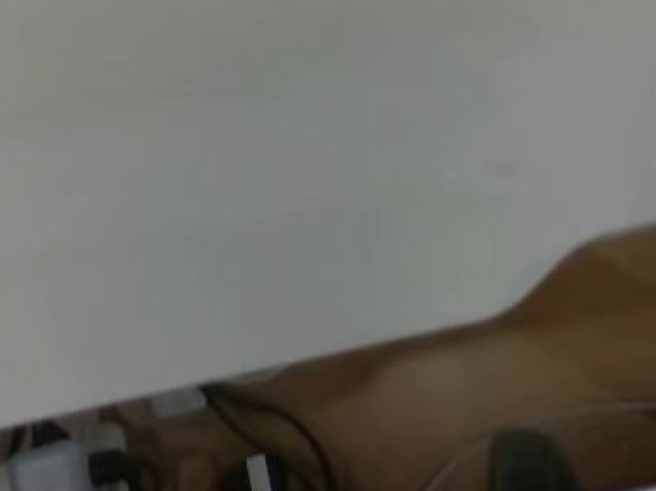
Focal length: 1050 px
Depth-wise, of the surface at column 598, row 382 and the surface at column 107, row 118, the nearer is the surface at column 107, row 118.
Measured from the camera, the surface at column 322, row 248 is 44.6cm away.
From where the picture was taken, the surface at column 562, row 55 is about 45.4cm away.
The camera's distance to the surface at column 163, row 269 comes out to 44.7cm.
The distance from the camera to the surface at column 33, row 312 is 44.6cm.
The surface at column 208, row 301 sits 44.4cm from the camera.
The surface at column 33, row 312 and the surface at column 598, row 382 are 86.0cm apart.
